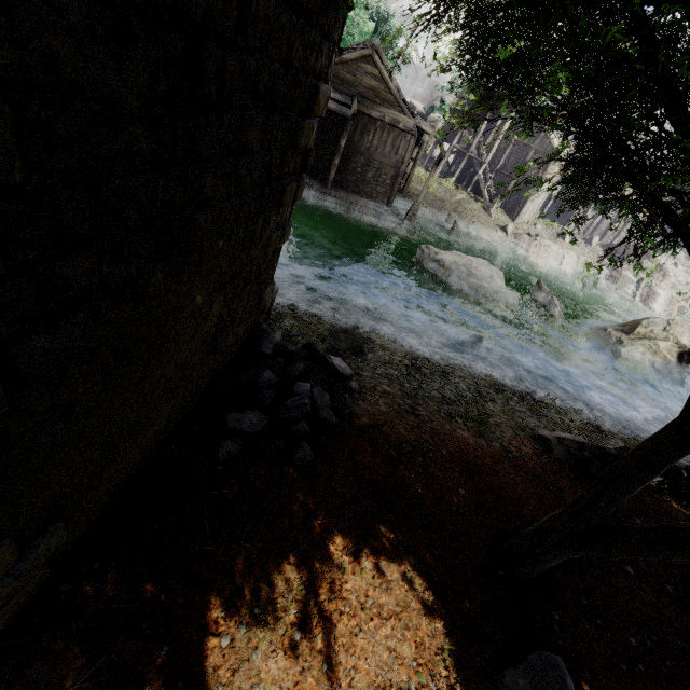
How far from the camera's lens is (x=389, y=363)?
34.1ft

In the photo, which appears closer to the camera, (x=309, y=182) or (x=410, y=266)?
(x=410, y=266)

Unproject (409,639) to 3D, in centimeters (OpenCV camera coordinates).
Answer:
(79, 361, 423)

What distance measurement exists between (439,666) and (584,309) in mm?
29242

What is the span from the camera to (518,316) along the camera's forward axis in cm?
2130

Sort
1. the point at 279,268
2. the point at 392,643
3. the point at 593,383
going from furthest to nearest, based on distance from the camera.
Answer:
the point at 593,383 > the point at 279,268 > the point at 392,643

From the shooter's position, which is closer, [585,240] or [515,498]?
[515,498]

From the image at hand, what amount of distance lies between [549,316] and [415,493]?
1994 centimetres

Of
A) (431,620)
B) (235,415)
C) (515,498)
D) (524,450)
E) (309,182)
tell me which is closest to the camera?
(431,620)

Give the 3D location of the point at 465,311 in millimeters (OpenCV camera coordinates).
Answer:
(6648, -1878, 19078)

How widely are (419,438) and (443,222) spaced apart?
1096 inches

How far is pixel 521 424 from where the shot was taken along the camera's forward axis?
375 inches

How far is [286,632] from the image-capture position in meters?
3.89

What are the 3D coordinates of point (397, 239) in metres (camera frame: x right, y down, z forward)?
(3.79, -7.63, 25.03)

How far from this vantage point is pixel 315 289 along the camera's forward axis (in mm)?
14461

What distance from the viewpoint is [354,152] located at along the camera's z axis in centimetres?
2550

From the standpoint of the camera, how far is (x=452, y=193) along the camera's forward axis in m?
34.8

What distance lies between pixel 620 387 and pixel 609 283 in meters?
20.9

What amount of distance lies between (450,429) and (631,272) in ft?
122

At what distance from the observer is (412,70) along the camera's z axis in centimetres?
6681

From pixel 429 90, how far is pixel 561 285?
195ft

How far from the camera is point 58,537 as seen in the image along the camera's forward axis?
10.4ft

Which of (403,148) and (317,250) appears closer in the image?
(317,250)
